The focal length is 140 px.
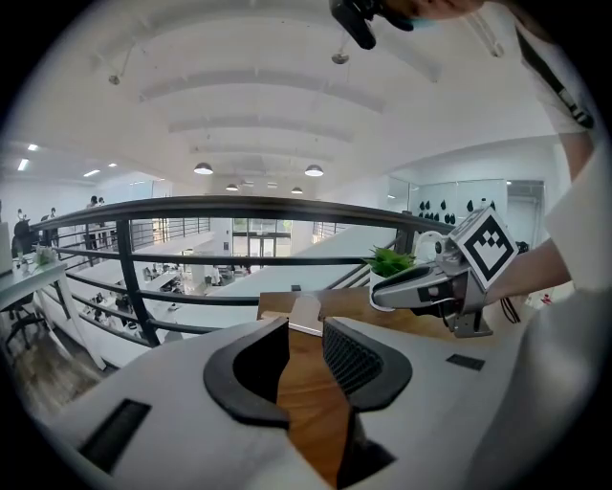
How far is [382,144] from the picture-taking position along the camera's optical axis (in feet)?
9.044

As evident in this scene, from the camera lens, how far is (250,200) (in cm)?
47.0

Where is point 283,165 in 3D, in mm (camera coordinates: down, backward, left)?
(-3218, -5303, 878)

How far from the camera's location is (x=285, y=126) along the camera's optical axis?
3.360 m

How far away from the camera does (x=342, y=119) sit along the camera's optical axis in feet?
9.632

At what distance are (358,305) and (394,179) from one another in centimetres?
452.7

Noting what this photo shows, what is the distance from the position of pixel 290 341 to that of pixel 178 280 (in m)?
6.548

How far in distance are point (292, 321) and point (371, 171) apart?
4.092 metres

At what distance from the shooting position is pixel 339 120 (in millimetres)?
2976

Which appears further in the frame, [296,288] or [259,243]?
[259,243]

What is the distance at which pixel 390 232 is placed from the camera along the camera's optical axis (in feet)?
8.971

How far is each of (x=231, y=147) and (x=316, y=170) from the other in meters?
3.157

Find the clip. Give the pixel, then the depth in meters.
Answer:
(306, 315), 0.298 meters

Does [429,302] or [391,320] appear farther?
[391,320]

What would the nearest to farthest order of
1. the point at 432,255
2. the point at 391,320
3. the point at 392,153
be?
the point at 391,320 < the point at 432,255 < the point at 392,153

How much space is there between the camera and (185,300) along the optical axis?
1.629 feet

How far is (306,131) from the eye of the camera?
353.5 cm

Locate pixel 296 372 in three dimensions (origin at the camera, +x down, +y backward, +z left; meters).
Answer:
(0.192, -0.176, 0.013)
